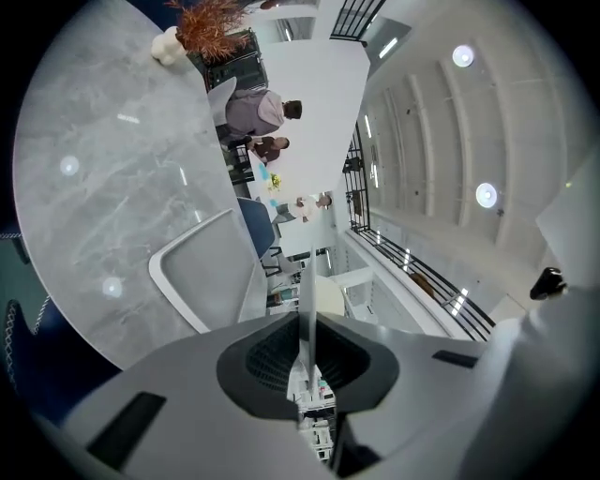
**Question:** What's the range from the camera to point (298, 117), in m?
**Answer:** Approx. 1.260 metres

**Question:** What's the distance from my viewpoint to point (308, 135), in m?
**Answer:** Approx. 2.419 metres

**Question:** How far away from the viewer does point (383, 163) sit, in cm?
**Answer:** Approx. 541.0 centimetres

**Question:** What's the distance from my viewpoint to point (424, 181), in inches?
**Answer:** Approx. 155.1 inches

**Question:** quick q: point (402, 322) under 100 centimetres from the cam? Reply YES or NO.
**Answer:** NO

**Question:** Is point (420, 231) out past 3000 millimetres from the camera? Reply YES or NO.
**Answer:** YES

